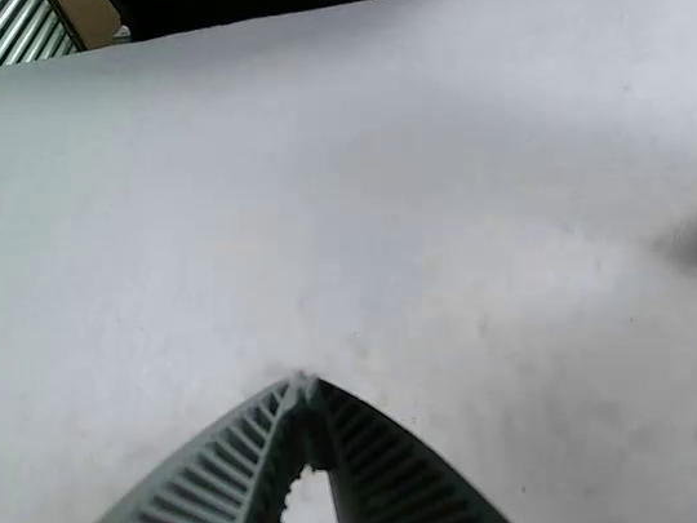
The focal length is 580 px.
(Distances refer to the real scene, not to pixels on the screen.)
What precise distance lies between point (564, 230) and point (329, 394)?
16.6cm

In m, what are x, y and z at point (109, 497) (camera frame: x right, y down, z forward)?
(-0.088, 0.086, 0.211)

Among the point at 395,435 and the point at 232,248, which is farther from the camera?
the point at 232,248

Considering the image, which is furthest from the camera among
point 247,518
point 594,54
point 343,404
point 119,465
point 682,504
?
point 594,54

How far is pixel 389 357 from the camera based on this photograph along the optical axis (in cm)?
22.8

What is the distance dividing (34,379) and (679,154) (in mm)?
307

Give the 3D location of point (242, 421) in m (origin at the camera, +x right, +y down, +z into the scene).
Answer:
(-0.021, 0.032, 0.116)

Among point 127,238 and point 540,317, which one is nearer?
point 540,317

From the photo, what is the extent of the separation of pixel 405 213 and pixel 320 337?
0.077 metres

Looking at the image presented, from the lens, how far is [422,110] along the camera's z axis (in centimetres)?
33.0

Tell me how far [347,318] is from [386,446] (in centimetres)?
13.7

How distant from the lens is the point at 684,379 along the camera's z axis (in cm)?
20.3

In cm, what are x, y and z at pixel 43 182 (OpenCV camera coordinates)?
(-18.3, -4.7, 35.0)

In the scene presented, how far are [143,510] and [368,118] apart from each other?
278mm

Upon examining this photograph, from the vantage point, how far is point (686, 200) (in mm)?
254

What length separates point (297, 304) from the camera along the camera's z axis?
0.829 feet

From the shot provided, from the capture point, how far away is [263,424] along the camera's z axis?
11.8 centimetres

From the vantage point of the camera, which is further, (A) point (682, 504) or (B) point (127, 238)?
(B) point (127, 238)

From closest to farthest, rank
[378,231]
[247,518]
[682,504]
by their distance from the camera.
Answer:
[247,518]
[682,504]
[378,231]

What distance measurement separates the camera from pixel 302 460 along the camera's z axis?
12.0 cm

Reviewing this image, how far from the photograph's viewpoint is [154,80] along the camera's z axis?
410mm

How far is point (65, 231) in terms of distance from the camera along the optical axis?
314mm

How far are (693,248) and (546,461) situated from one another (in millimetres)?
112
